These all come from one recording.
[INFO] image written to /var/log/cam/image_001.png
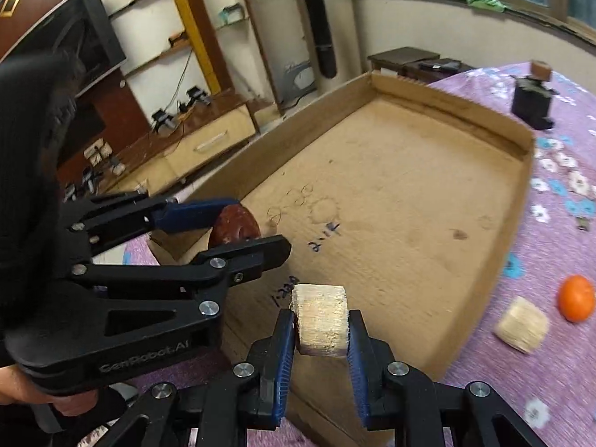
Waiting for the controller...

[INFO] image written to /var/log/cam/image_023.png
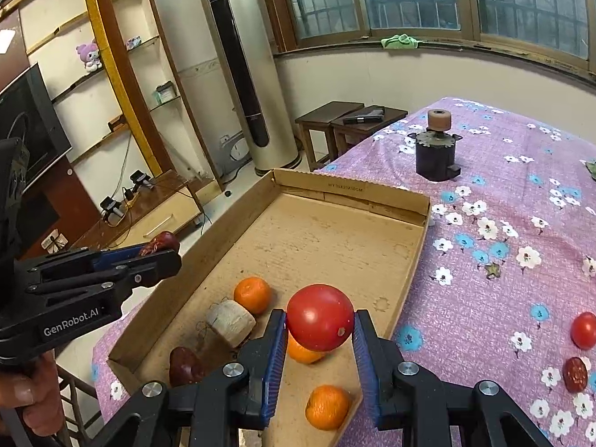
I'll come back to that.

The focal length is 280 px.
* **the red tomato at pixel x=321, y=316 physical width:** 3.0 cm
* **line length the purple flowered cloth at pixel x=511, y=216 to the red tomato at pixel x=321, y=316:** 28.1 cm
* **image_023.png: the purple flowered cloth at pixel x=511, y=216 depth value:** 26.2 cm
